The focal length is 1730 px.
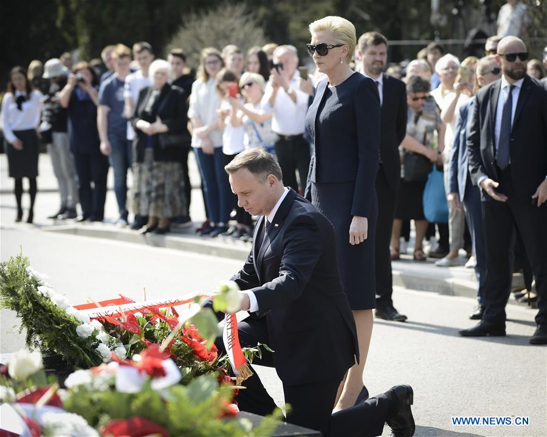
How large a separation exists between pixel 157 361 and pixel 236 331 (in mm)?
3107

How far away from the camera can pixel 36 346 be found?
25.3ft

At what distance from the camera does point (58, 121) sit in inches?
1024

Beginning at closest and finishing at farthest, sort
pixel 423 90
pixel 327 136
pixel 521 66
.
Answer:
1. pixel 327 136
2. pixel 521 66
3. pixel 423 90

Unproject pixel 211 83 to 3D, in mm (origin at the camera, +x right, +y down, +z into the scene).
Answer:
(-770, -1687, 21594)

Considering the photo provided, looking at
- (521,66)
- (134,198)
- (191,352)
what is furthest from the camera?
(134,198)

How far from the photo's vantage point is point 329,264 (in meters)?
8.03

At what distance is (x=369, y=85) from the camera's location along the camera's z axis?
10312 millimetres

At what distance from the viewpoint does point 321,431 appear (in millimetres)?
7973

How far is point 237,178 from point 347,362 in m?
1.02

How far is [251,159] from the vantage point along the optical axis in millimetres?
7879

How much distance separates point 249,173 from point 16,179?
18.7 metres

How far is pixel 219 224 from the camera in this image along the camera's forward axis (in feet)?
73.0

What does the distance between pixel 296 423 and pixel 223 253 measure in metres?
12.8

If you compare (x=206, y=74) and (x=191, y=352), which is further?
(x=206, y=74)

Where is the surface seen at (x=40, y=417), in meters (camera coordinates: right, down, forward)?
(-0.60, 0.51, 4.45)

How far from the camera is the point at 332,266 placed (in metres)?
8.07

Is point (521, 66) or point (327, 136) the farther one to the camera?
point (521, 66)

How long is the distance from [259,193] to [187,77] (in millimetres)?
14835

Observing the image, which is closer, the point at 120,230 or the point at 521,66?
the point at 521,66

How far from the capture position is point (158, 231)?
74.4ft

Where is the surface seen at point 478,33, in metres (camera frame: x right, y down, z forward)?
(3.67, -3.32, 31.03)

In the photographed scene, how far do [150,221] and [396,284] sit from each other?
19.4ft
